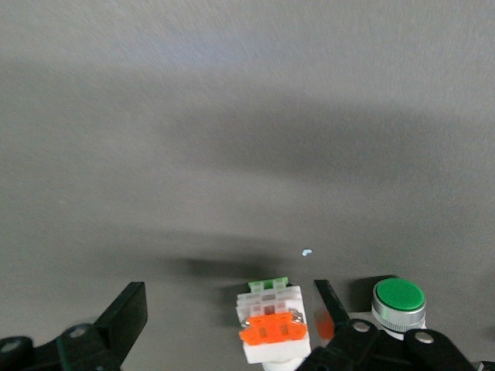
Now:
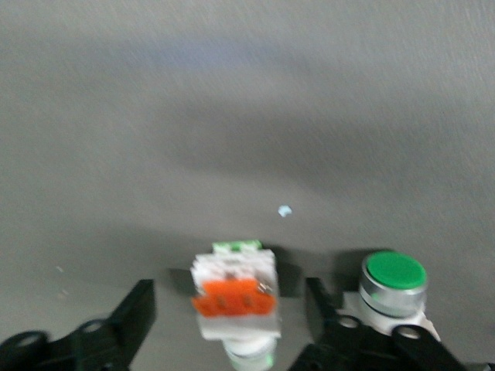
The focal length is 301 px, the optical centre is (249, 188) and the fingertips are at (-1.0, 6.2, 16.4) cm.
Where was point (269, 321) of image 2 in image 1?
[302, 345]
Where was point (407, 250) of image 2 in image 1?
[407, 275]
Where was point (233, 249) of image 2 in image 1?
[266, 287]
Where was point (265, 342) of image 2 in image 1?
[298, 362]
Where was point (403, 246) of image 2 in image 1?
[404, 273]
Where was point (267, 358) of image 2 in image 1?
out of view
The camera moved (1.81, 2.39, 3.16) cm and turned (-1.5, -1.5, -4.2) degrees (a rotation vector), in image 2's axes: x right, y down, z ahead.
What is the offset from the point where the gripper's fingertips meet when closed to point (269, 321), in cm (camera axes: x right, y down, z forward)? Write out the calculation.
Same point in image 1: (302, 345)
Lens distortion: small
Without the rotation = (302, 345) rotated by (1.5, 1.5, 4.2) degrees = (298, 339)
Disparity in x = 298 - 269 = 29 px
Pixels from centre = 298 - 249 = 49 px
Depth = (focal length · move right - pixels from centre · move ahead) / disparity = (301 · 1.81 - 49 · 3.16) / 29 = (544.81 - 154.84) / 29 = 389.97 / 29 = 13.4 cm
Right of the camera = (x - centre x) · depth / focal length = (269 - 249) · 13.4 / 301 = 0.9 cm
Down from the camera = (y - centre y) · depth / focal length = (321 - 188) · 13.4 / 301 = 5.9 cm
From the fingertips = (right, down, depth) - fingertips = (0.9, 5.9, 13.4) - (-1.0, 6.2, 16.4) = (1.9, -0.3, -3.0) cm
If I closed now, would that point be between the fingertips? maybe
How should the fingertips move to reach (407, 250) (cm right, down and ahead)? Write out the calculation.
Same point in image 1: (407, 275)
Lens distortion: small
Without the rotation = (407, 275) rotated by (1.5, 1.5, 4.2) degrees = (409, 279)
Disparity in y = 279 - 250 = 29 px
Pixels from centre = 279 - 188 = 91 px
Depth = (focal length · move down - pixels from centre · move ahead) / disparity = (301 · 2.39 - 91 · 3.16) / 29 = (719.39 - 287.56) / 29 = 431.83 / 29 = 14.9 cm
Right of the camera = (x - centre x) · depth / focal length = (407 - 249) · 14.9 / 301 = 7.8 cm
Down from the camera = (y - centre y) · depth / focal length = (250 - 188) · 14.9 / 301 = 3.1 cm
From the fingertips = (right, down, depth) - fingertips = (7.8, 3.1, 14.9) - (-1.0, 6.2, 16.4) = (8.8, -3.1, -1.5) cm
If I closed now, would that point be between the fingertips? no
